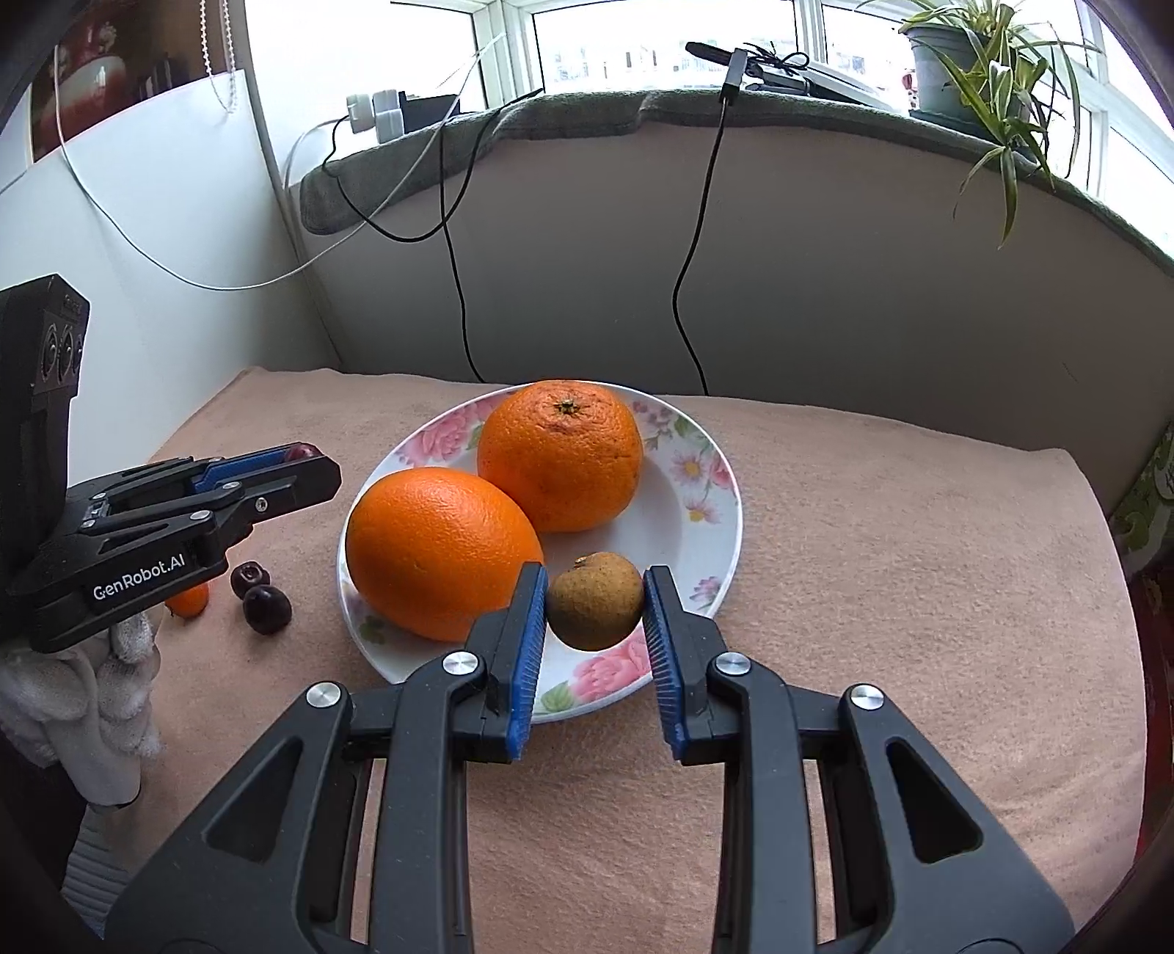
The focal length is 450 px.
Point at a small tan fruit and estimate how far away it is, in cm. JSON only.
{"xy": [593, 601], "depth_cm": 10.6}
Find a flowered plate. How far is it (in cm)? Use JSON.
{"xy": [682, 518], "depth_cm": 18.8}
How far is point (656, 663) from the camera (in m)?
0.089
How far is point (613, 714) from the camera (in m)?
0.149
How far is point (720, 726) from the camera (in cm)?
6.5
